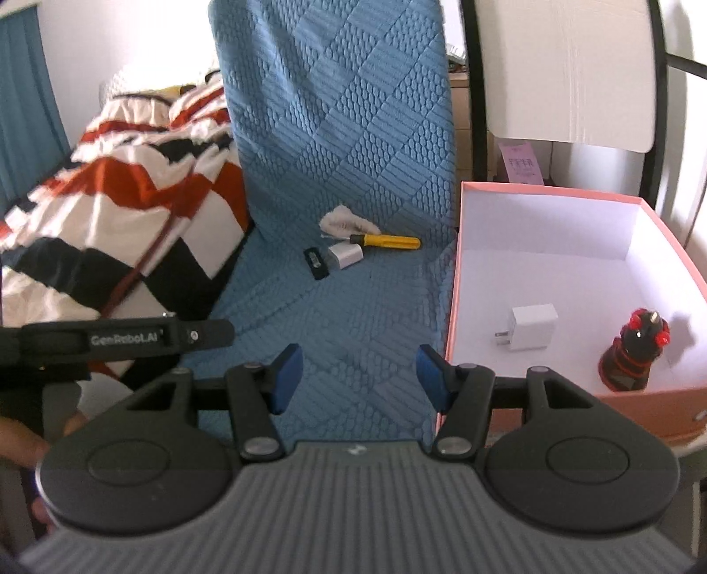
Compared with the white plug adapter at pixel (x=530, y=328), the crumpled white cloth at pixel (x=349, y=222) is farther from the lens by 201 mm.
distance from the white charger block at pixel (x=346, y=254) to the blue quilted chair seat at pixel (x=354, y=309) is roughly 106 mm
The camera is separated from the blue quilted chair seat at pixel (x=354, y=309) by 443 mm.
